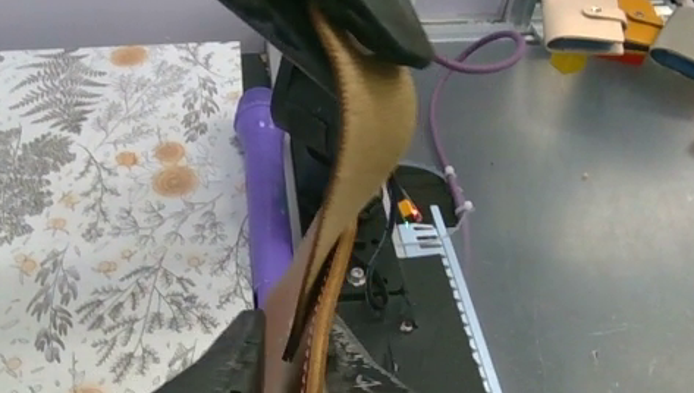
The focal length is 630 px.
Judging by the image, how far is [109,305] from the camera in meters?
0.45

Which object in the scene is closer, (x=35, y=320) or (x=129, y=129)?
(x=35, y=320)

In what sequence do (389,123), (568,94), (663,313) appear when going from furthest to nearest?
(568,94) → (663,313) → (389,123)

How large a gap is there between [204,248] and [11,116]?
0.889ft

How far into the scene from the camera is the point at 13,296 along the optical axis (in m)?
0.45

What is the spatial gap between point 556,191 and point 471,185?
0.244 ft

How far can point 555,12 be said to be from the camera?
71.7 cm

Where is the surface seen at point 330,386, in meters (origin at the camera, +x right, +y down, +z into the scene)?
(-0.003, 0.030, 0.096)

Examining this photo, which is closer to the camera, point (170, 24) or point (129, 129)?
point (129, 129)

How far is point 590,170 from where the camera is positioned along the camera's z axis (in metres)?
0.60

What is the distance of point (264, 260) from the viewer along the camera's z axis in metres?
0.48

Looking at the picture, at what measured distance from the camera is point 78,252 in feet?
1.59

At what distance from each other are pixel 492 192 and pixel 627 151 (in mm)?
152

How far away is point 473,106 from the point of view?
65.8 centimetres

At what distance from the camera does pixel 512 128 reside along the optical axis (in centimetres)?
63.5

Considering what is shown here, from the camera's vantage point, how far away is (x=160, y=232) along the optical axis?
1.665 feet

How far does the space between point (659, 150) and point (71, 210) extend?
542 mm

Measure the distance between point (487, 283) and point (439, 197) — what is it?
0.324ft

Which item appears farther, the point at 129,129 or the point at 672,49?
the point at 672,49

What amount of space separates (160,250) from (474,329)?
249mm

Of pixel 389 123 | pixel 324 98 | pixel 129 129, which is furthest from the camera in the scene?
pixel 129 129

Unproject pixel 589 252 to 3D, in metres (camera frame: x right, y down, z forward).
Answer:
(0.194, 0.047, 0.522)

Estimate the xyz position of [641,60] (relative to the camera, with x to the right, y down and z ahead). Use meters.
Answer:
(0.323, -0.148, 0.734)
